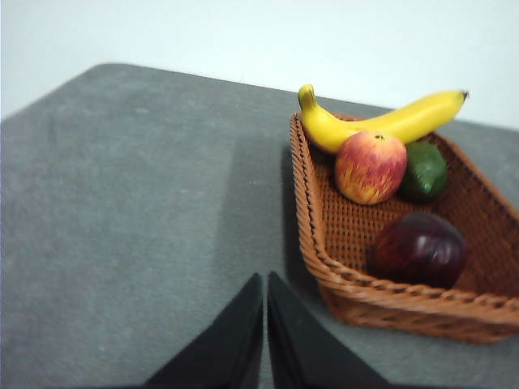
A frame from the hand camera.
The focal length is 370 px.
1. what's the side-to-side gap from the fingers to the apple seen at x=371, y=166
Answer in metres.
About 0.099 m to the right, I think.
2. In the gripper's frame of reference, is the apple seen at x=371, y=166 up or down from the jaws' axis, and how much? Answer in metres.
The up/down move of the end effector in its own frame that lines it up with the apple seen at x=371, y=166 is 0.026 m down.
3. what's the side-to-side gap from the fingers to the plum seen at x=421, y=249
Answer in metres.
About 0.105 m to the right, I think.
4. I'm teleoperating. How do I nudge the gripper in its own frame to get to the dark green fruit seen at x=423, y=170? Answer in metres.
Move 0.160 m to the right, 0.038 m down and 0.258 m forward.
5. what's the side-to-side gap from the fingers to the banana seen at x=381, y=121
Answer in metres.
About 0.130 m to the right, I think.
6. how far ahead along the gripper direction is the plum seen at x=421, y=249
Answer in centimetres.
It's 11.9 cm.
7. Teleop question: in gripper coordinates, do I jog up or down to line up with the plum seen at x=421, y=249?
For pointing at the plum seen at x=421, y=249, the required vertical shift in gripper coordinates is down.
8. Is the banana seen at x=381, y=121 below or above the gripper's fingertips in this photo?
In the photo, the banana seen at x=381, y=121 is above the gripper's fingertips.
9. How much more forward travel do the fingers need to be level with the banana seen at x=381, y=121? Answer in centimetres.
Around 31.7 cm forward.
